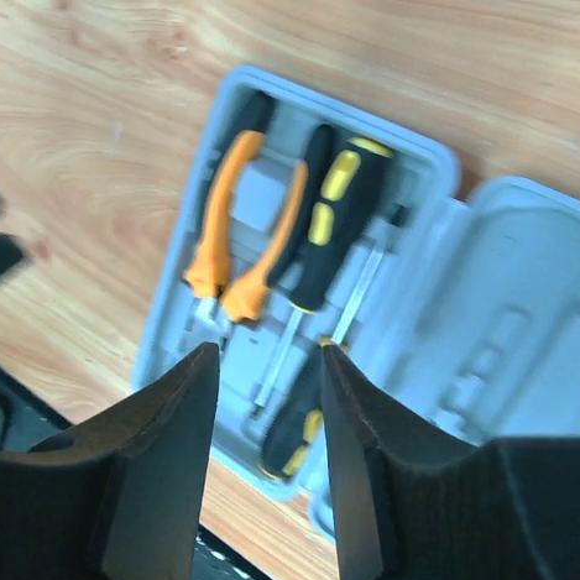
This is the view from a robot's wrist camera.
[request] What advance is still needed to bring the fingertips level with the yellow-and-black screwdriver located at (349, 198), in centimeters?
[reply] 8.6 centimeters.
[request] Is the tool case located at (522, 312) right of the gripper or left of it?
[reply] Right.
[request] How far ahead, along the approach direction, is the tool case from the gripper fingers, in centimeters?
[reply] 4.6 centimeters.
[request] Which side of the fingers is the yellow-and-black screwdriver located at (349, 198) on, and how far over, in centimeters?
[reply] 3.2 centimeters right.
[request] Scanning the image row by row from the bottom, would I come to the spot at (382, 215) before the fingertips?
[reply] No.
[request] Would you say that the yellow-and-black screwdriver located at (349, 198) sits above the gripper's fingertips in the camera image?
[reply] Yes.
